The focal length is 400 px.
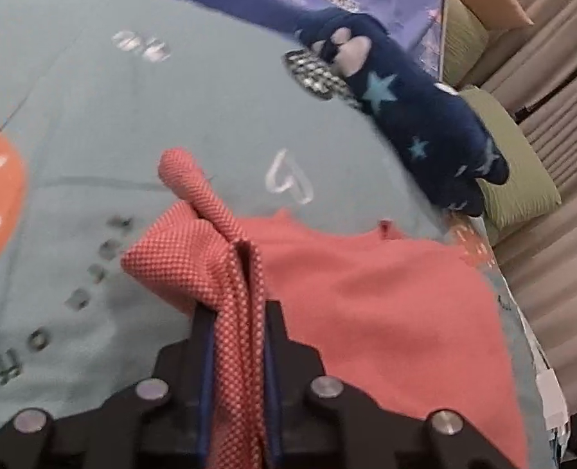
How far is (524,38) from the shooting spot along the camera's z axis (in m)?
1.294

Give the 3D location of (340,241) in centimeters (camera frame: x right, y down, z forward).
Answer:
(3.7, 0.5, 27.9)

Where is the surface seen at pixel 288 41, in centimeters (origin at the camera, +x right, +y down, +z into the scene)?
(0.5, -26.4, 49.8)

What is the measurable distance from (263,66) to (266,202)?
187mm

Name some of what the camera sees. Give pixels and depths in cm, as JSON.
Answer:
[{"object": "navy star-patterned garment", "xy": [415, 110], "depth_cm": 43.1}, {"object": "salmon-pink knit garment", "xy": [383, 309], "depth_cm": 25.1}]

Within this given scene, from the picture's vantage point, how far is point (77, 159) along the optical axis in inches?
7.54

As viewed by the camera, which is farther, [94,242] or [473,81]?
[473,81]

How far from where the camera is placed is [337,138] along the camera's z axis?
0.384 metres

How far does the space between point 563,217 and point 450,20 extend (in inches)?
31.81

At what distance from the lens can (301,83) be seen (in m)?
0.406

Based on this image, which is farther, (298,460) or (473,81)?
(473,81)

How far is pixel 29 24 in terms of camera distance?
226 millimetres

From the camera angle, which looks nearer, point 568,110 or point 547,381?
point 547,381

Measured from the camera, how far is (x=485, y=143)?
1.424 ft

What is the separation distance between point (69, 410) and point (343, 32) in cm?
55.0

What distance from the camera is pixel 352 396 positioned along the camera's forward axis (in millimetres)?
78

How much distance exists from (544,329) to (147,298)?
4.900 ft

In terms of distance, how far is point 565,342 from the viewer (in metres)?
1.137
